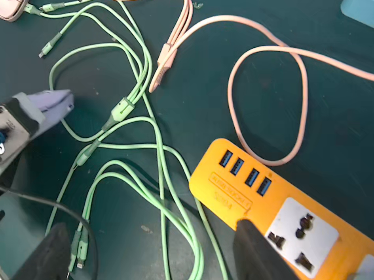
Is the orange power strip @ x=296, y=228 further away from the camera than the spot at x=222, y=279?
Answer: No
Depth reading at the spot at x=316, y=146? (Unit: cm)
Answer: 24.1
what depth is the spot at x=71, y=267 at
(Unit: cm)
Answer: 26.2
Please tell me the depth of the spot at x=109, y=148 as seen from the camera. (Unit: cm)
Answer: 27.5
